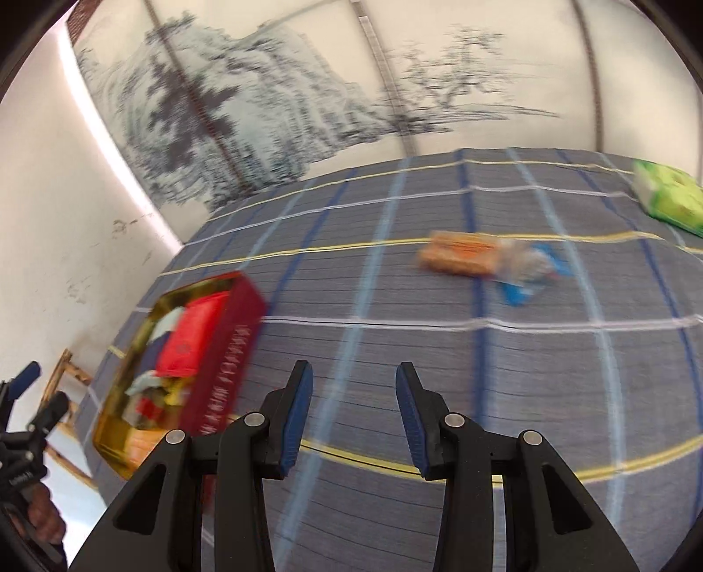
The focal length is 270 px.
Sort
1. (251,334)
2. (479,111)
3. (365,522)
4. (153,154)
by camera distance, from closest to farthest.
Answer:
1. (365,522)
2. (251,334)
3. (479,111)
4. (153,154)

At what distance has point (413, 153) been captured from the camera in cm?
58.1

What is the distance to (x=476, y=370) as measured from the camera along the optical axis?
0.164 m

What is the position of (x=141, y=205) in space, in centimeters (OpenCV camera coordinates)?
(-91.3, -40.3, 85.4)

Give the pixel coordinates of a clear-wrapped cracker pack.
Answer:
[470,257]

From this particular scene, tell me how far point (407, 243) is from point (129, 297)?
1.131m

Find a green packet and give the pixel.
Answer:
(672, 199)

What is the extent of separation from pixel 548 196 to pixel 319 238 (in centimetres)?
30.9

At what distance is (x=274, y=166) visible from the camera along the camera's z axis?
0.678 meters

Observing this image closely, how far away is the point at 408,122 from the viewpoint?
524mm

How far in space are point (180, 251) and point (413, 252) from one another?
0.599 metres

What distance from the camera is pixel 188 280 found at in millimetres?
434

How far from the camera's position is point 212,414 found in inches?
7.05

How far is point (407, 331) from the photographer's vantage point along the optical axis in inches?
8.13

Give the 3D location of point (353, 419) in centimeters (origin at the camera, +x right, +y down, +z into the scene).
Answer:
(0.1, 8.2, 17.1)

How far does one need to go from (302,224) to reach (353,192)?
102mm

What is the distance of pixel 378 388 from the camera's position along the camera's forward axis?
7.15 inches

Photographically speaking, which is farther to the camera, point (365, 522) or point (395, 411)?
point (395, 411)

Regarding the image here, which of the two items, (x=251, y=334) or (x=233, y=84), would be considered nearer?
(x=251, y=334)
